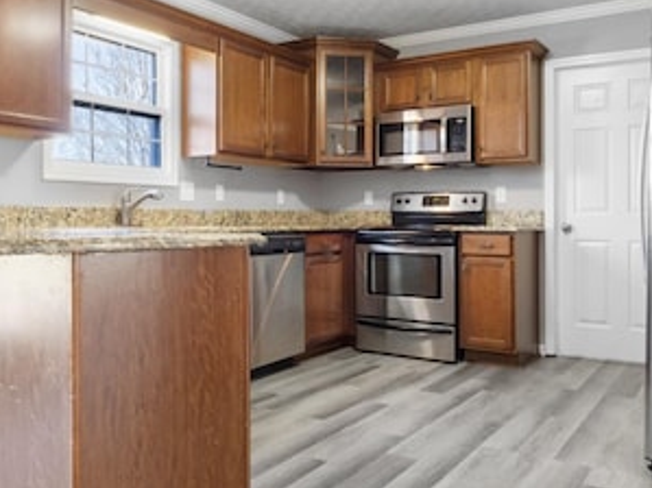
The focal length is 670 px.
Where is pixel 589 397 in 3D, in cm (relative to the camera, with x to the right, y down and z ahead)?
(143, 83, 374)

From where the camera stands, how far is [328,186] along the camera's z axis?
19.1 ft

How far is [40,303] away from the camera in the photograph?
1460 mm

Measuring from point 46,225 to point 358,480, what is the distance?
2057mm

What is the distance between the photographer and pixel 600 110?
4.66 metres

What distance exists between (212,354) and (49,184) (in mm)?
2090

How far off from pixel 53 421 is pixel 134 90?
3047mm

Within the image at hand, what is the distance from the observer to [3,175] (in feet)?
10.7

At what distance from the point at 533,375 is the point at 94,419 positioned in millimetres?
3317

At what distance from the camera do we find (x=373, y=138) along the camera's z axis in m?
5.17

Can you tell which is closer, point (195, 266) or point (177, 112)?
point (195, 266)

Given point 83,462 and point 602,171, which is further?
point 602,171

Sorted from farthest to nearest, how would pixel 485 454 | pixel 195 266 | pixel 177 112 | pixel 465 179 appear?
pixel 465 179
pixel 177 112
pixel 485 454
pixel 195 266

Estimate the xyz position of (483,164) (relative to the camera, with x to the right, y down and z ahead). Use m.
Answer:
(1.14, -0.59, 4.91)

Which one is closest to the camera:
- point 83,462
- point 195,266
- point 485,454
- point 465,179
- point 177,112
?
point 83,462

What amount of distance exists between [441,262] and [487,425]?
157cm

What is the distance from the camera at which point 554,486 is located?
98.1 inches

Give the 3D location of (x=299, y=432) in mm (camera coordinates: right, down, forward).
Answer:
(-123, 850, 3086)

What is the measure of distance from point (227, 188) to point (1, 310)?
130 inches

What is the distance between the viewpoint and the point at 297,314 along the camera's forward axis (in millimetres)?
4458

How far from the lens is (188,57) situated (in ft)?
14.1

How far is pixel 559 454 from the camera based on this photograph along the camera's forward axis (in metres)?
2.84

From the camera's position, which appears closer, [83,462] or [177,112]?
[83,462]
